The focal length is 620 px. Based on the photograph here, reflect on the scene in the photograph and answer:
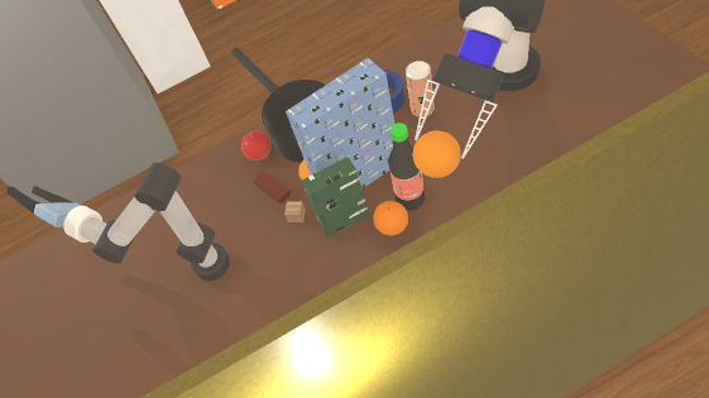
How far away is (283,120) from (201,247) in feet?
1.383

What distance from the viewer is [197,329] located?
47.96 inches

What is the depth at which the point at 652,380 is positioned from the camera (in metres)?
1.725

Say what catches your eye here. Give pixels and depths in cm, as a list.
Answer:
- bottle (405, 171): 116.8 cm
- block (272, 187): 135.2 cm
- box (336, 196): 118.8 cm
- can (417, 86): 132.0 cm

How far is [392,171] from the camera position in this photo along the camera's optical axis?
1.186 metres

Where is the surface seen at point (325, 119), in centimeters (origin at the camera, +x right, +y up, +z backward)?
(-5.3, 14.4, -110.4)

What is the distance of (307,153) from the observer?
1168mm

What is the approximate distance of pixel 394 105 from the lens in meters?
1.412

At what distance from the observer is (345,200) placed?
1212mm

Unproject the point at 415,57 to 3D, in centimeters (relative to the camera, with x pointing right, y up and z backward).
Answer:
(14.8, 34.9, -151.5)

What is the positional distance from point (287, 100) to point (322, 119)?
0.370 m

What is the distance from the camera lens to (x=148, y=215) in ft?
3.467

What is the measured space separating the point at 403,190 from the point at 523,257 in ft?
1.328

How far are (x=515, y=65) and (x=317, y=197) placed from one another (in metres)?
0.555

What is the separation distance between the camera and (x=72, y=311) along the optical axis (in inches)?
50.56
